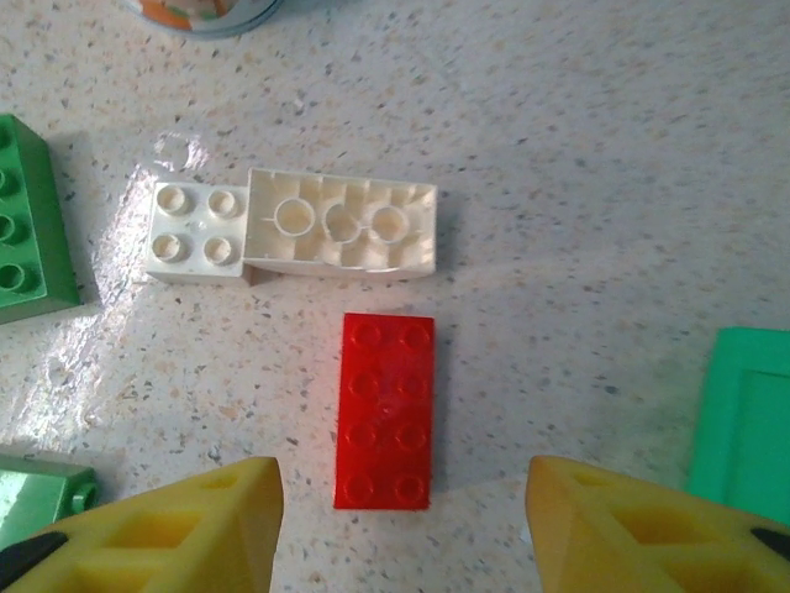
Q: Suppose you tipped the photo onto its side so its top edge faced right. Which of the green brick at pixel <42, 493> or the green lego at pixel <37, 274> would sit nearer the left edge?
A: The green brick.
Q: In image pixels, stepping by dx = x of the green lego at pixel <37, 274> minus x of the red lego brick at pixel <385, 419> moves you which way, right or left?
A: Left.
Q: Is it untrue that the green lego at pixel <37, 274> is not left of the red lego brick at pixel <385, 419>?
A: Yes.
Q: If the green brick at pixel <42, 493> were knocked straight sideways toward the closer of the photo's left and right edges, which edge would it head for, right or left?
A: Left.
